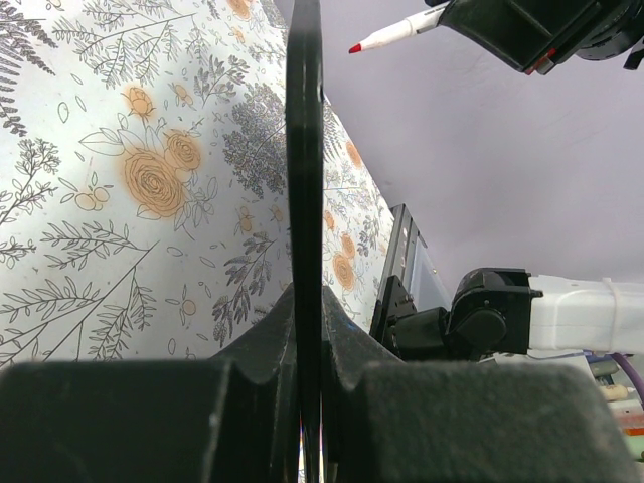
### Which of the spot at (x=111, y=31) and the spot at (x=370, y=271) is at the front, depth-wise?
Pretty sure it's the spot at (x=111, y=31).

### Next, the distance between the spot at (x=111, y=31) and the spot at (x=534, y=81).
Around 50.5 cm.

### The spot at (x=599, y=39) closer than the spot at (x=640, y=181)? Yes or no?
Yes.

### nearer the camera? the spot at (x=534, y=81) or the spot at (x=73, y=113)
The spot at (x=73, y=113), by the look of it.

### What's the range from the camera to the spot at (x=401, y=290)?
It's about 51.0 cm away.

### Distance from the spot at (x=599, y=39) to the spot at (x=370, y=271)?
roughly 29.1 cm

